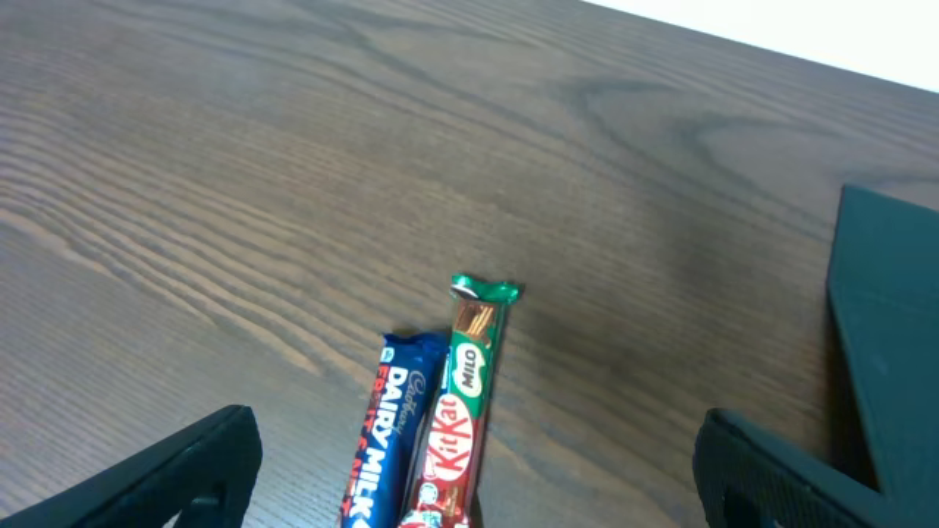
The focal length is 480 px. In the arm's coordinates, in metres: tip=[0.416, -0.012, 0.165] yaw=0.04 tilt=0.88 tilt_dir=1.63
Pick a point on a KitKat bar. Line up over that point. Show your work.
KitKat bar: at (445, 486)
Where the gripper would land: (474, 462)
Offset right in the image ≈ -0.014 m
Offset up in the image ≈ -0.011 m
Image right, in the arm's axes = (cos(yaw), sin(yaw)) = (cos(0.04), sin(0.04)) = (0.999, 0.040)
Image up, in the arm's axes = (-sin(yaw), cos(yaw)) = (-0.040, 0.999)
Move = offset right * image right + offset up * image up = -0.014 * (0.999, 0.040) + (-0.011) * (-0.040, 0.999) = (-0.014, -0.012) m
New position = tip + move = (0.416, -0.012) + (-0.014, -0.012) = (0.402, -0.024) m
Distance to move = sqrt((-0.014)^2 + (-0.012)^2) = 0.018 m
Already lined up (within 0.02 m)? 0.018 < 0.02, so yes
